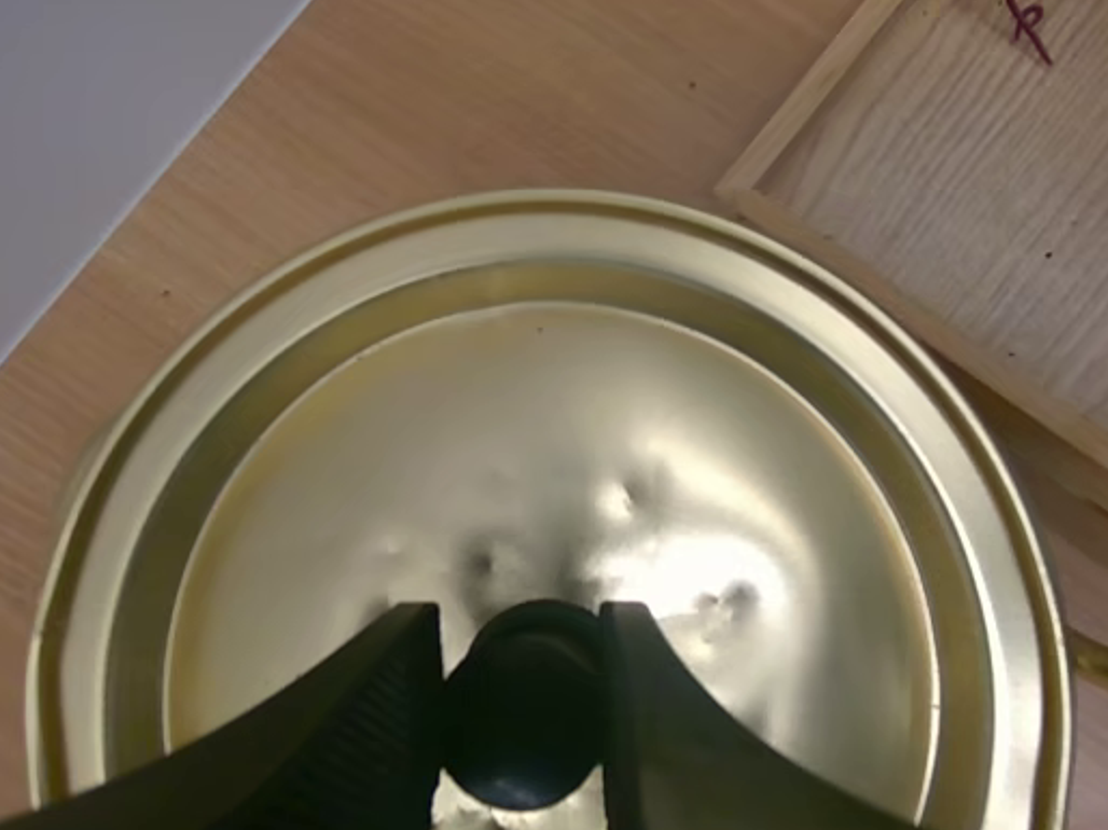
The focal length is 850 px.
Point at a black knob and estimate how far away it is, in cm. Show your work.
Pixel: (527, 701)
Opposite edges: (523, 604), (523, 811)
Span in the image = 811 - 604 = 207 px
True span ~ 2.9 cm
Distance from the camera = focal length * true span / span in the image = 850 * 2.9 / 207 = 11.9 cm
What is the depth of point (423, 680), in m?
0.11
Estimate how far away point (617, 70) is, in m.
0.26
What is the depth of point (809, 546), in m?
0.15
